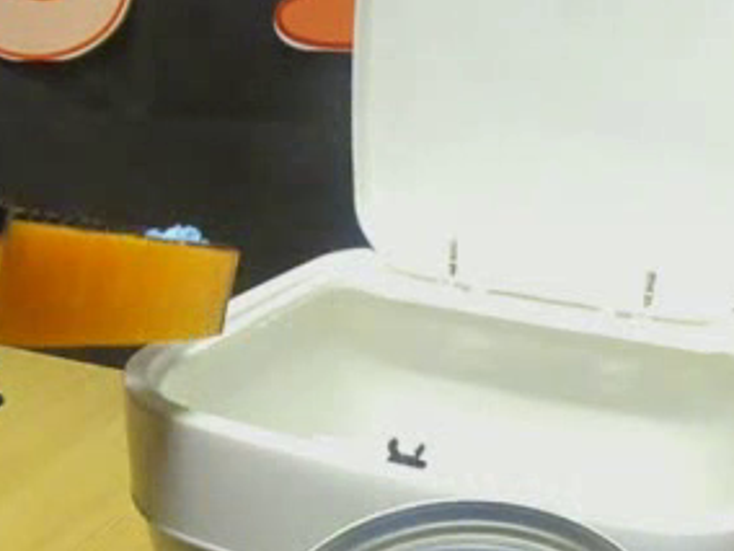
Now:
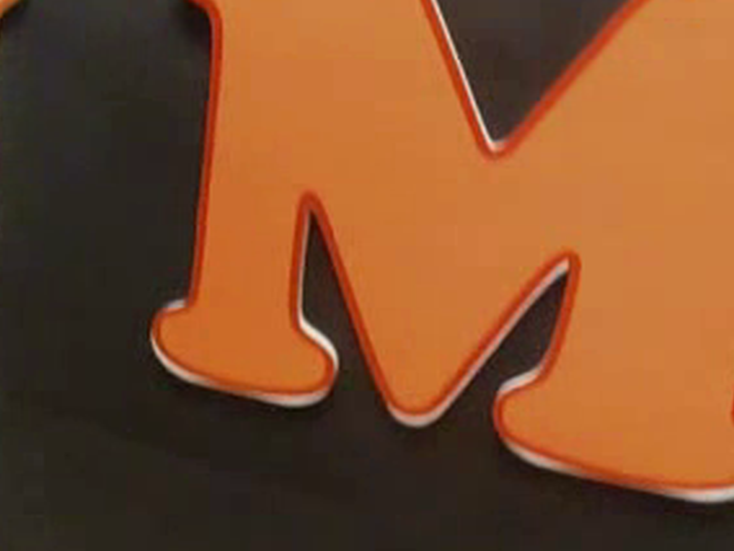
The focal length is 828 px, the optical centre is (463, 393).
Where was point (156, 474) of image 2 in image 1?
[279, 151]
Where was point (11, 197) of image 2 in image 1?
out of view
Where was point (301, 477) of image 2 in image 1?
hidden
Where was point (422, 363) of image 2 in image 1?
hidden
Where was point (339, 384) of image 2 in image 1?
hidden
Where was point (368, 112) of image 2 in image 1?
out of view
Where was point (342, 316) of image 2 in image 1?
out of view
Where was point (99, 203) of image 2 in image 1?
out of view
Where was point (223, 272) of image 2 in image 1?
out of view
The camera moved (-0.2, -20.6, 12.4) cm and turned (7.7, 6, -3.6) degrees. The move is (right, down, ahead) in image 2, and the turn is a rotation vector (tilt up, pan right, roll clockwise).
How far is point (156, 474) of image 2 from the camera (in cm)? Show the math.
Same point in image 1: (279, 151)
Lens distortion: too large to triangulate
Estimated depth ≈ 51.4 cm
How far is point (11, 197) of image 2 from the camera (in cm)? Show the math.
Same point in image 1: out of view, so can't triangulate
Estimated depth ≈ 44.6 cm
